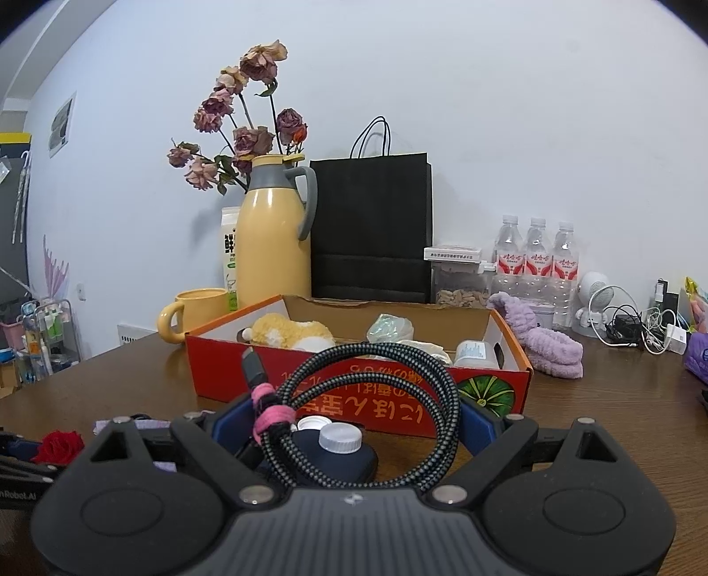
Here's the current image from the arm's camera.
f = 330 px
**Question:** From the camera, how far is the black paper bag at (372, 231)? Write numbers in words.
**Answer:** sixty-two centimetres

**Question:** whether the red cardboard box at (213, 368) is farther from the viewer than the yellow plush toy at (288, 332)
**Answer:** no

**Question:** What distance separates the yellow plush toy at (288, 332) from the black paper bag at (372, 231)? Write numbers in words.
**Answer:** thirty-three centimetres

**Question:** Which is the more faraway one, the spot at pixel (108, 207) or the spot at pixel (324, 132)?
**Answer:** the spot at pixel (108, 207)

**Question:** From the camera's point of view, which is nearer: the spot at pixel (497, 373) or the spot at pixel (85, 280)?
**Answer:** the spot at pixel (497, 373)

